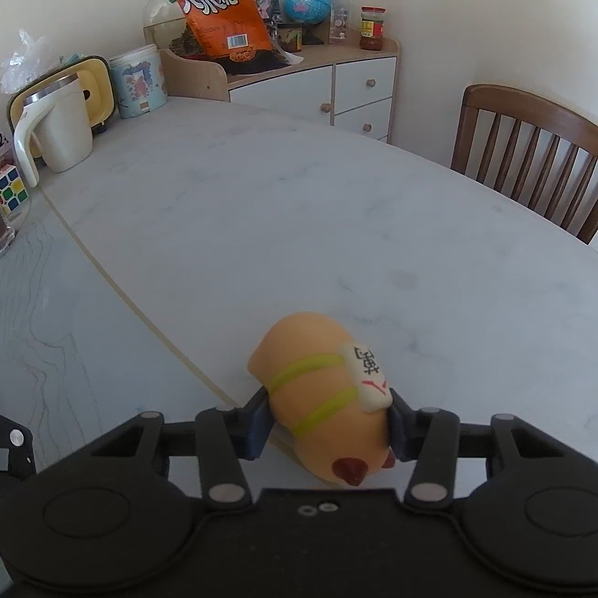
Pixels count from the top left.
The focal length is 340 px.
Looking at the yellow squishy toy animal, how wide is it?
About 4.1cm.
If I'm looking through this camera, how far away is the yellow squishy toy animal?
About 11.1cm.
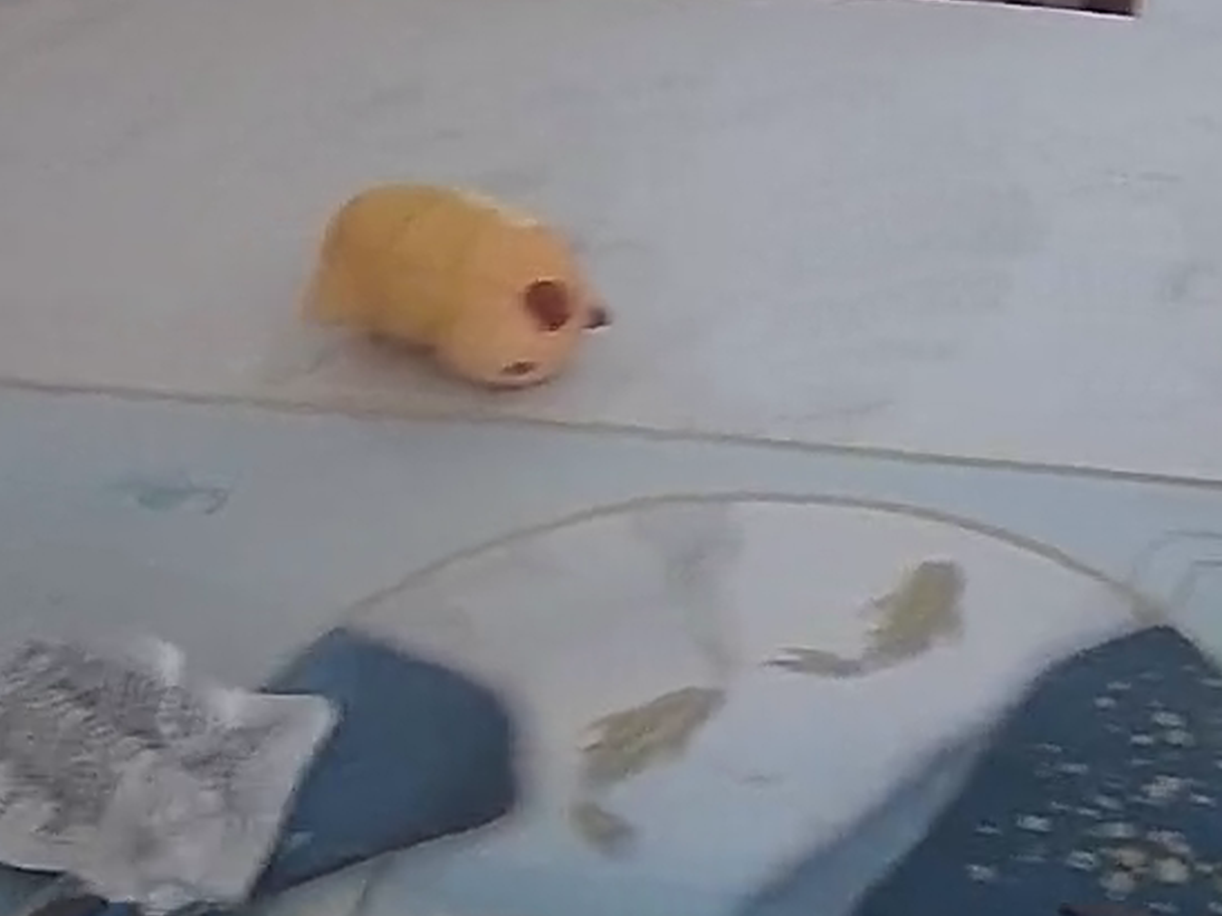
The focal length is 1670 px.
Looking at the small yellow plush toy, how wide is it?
About 4.5cm.
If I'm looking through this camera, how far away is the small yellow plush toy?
About 43.3cm.
